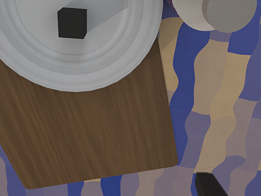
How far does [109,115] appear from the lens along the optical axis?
0.38 meters

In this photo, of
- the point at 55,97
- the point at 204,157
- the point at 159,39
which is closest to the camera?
the point at 159,39

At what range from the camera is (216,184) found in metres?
0.11

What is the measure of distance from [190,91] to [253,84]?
0.284ft

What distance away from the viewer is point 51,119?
1.273 ft

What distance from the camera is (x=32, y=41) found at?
0.33m

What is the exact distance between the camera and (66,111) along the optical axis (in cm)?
38.1

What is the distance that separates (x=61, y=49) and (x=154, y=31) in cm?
11.8

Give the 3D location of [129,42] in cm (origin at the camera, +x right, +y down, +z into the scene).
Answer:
(-0.1, -6.7, 32.1)

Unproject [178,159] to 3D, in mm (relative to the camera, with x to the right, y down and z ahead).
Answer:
(76, 98, 425)

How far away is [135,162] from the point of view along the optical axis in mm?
426

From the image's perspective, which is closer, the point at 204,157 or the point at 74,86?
the point at 74,86

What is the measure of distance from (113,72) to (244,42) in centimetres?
16.9

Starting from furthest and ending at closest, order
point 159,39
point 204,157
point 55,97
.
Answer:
1. point 204,157
2. point 55,97
3. point 159,39

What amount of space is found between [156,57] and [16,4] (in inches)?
7.09

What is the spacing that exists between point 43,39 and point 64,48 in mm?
27

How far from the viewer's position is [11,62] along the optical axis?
32.6cm

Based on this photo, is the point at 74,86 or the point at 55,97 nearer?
the point at 74,86

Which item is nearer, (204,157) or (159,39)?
(159,39)

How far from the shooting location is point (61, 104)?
1.233 feet

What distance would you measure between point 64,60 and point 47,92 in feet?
0.19

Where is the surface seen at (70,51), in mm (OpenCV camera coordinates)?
(-75, -58, 335)

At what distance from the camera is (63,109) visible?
37.9 centimetres
